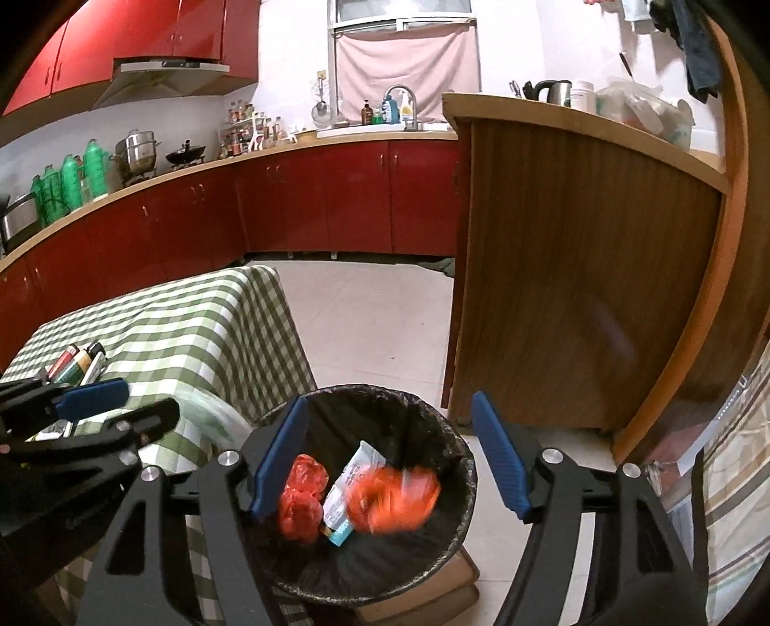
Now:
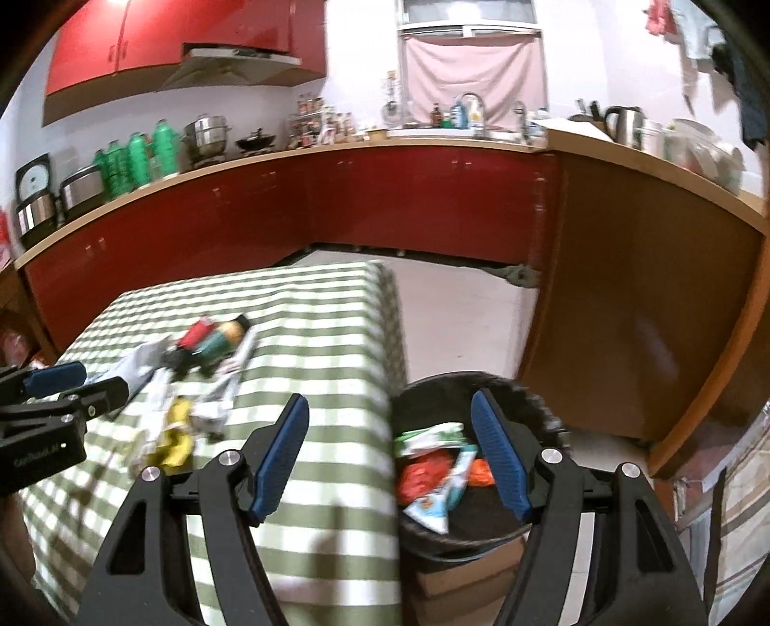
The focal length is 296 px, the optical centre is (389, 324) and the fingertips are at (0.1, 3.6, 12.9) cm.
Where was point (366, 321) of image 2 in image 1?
[201, 338]
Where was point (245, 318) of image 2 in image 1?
[101, 344]
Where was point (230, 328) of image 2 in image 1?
[83, 356]
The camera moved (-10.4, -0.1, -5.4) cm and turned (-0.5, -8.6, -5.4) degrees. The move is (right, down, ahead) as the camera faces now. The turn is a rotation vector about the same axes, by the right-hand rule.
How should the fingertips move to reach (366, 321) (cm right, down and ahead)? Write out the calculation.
In image 1: (201, 338)
Lens distortion: too large to triangulate
Depth by eye ≈ 29.2 cm
Right of the camera = (x - centre x) * depth / focal length = (366 - 389) * 29.2 / 296 = -2.3 cm
Down from the camera = (y - centre y) * depth / focal length = (321 - 324) * 29.2 / 296 = -0.3 cm
From the fingertips = (right, down, depth) - fingertips = (-2.3, -0.3, 29.2) - (0.1, 3.6, 12.9) = (-2.4, -3.9, 16.3) cm
Between the fingers? no
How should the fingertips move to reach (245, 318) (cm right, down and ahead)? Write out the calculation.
In image 1: (101, 344)
Lens distortion: too large to triangulate
Depth by eye ≈ 26.4 cm
Right of the camera ≈ -14.0 cm
Down from the camera ≈ -0.6 cm
From the fingertips = (right, down, depth) - fingertips = (-14.0, -0.6, 26.4) - (0.1, 3.6, 12.9) = (-14.1, -4.2, 13.5) cm
Between the fingers? no
